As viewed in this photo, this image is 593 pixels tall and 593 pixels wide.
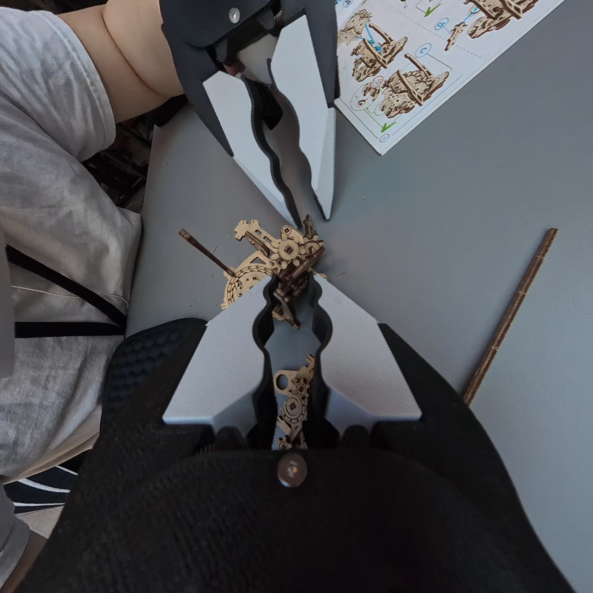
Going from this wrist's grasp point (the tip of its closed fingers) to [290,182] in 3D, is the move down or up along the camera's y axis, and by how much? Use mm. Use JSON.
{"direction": "up", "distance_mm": 86}

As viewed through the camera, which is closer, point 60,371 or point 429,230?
point 429,230

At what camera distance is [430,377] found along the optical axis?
0.242ft

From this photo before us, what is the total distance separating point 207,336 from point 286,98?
5.57 inches

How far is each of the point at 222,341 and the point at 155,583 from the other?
0.187ft

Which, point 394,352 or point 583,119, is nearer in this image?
point 394,352

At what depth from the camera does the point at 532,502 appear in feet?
0.316

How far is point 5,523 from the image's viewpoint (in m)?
0.204

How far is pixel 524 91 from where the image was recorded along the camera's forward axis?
0.130 meters

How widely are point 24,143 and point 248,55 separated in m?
0.270

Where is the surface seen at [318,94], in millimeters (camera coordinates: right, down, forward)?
(12, -112, 138)

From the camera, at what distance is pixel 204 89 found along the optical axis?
5.89 inches

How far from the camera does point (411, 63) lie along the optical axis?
0.174 metres

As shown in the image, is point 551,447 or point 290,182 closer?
point 551,447

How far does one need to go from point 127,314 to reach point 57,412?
0.132 metres

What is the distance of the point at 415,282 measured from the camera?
0.140 meters

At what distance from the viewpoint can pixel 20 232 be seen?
0.246 metres

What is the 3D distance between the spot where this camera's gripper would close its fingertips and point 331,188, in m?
0.067

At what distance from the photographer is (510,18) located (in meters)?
0.143

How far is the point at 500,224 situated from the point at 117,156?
1.167m

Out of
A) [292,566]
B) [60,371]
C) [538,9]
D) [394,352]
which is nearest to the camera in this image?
[292,566]

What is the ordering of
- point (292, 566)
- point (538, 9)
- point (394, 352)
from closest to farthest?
point (292, 566) < point (394, 352) < point (538, 9)

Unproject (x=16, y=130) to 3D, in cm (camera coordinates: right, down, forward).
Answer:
(-28.5, -16.9, 25.3)

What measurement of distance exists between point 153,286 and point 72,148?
8.14 inches

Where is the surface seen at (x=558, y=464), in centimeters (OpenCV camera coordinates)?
(10.0, 6.4, 9.5)

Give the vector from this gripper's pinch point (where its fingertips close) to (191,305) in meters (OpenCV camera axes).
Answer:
(-0.108, 0.022, 0.106)

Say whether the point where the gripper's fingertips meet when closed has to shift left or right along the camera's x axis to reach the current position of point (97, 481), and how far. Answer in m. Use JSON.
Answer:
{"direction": "left", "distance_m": 0.040}
